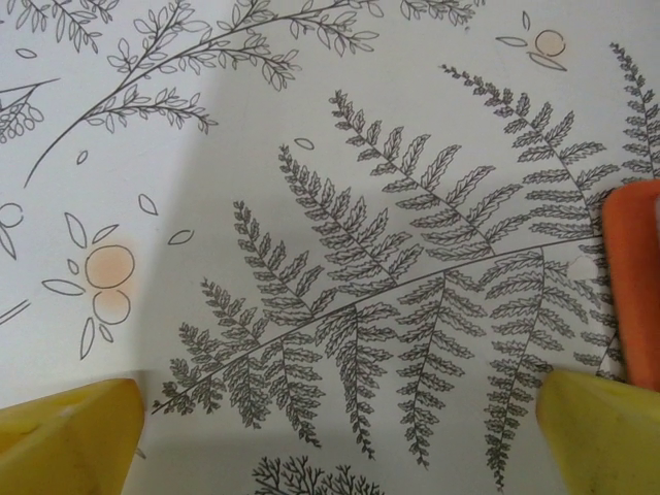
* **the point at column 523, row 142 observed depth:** 0.100 m
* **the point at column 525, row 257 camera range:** 0.097 m
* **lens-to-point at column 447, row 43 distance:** 0.103 m
